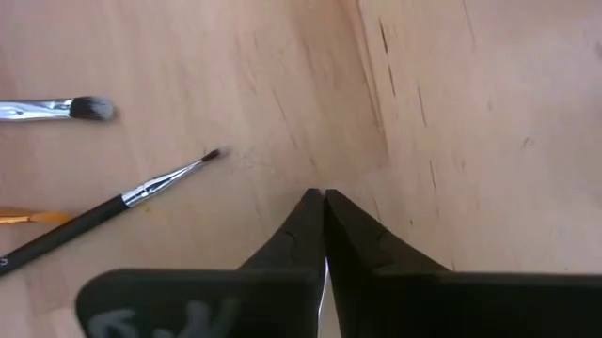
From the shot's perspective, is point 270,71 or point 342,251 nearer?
point 342,251

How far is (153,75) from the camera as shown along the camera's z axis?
0.323 feet

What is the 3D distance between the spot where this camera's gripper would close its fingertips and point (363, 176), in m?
0.022

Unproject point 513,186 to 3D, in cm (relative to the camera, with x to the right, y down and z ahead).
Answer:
(7.3, 0.5, 10.2)

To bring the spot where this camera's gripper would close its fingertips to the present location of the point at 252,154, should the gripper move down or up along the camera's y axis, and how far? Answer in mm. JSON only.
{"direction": "up", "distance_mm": 24}

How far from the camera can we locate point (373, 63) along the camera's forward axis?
100 mm

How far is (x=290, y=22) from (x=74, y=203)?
9.2cm

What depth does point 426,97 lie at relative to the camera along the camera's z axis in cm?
10.1

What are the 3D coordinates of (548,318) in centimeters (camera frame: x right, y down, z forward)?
(2.9, 1.7, 3.5)

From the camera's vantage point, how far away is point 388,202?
101mm

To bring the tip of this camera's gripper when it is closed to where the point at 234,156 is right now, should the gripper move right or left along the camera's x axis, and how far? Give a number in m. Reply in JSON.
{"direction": "left", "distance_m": 0.031}

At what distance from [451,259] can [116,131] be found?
0.390ft

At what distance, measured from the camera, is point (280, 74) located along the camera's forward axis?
3.91 inches

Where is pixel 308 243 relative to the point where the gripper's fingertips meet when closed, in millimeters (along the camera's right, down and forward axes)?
(-8, -2, -41)

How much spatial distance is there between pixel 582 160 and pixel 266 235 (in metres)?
0.110

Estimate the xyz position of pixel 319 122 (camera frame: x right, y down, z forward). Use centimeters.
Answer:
(0.7, -1.6, 10.0)

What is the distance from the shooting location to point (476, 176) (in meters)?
0.102

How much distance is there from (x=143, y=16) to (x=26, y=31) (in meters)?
0.037

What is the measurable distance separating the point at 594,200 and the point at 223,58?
134 mm

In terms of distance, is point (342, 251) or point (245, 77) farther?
point (245, 77)

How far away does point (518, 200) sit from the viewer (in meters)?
0.102

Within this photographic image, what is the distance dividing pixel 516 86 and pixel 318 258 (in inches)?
3.62

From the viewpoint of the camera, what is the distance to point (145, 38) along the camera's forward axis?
3.86 inches

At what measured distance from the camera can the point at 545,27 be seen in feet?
0.332

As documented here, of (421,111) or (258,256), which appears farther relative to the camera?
(421,111)
